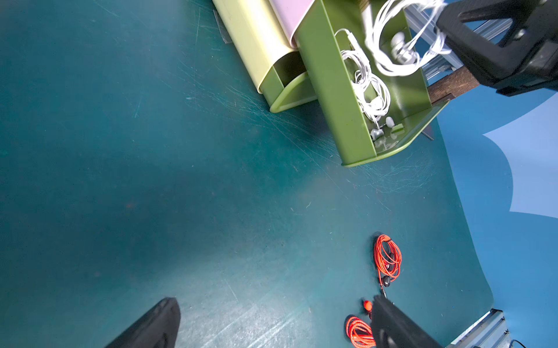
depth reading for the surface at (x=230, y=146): 0.23 metres
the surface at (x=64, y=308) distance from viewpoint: 0.14 metres
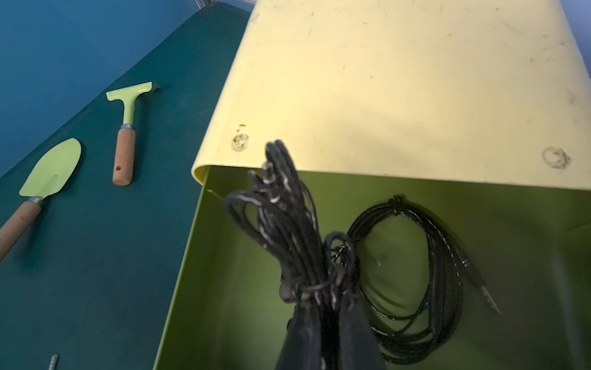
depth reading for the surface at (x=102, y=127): 0.54 metres
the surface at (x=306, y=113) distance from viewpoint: 0.16 metres
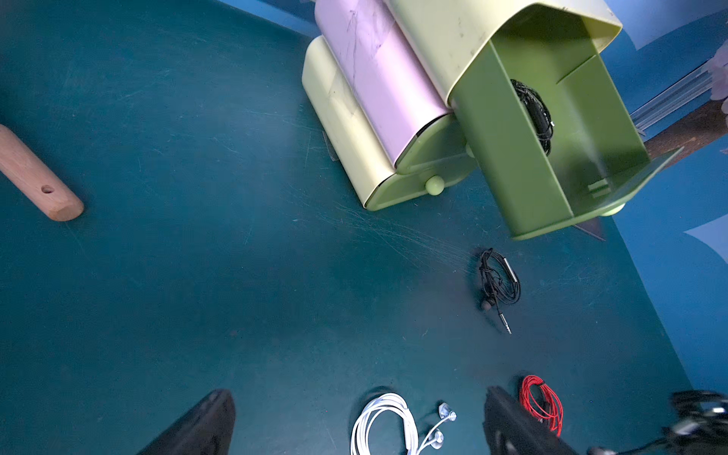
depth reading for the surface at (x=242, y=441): 0.20 metres
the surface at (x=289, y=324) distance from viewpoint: 0.24 metres
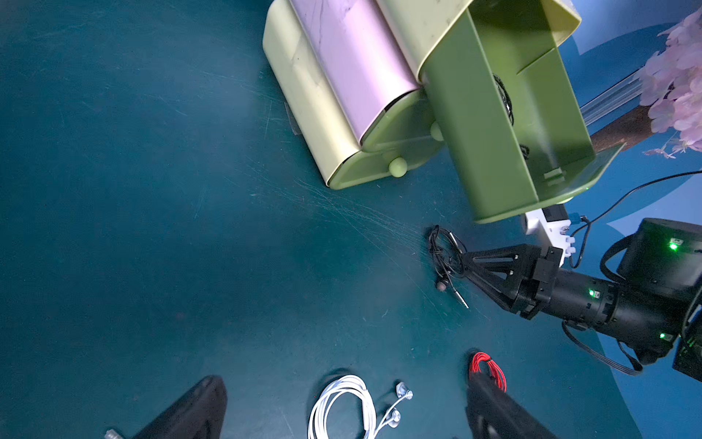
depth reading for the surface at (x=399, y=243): 0.33 metres
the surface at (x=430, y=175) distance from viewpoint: 0.41 metres
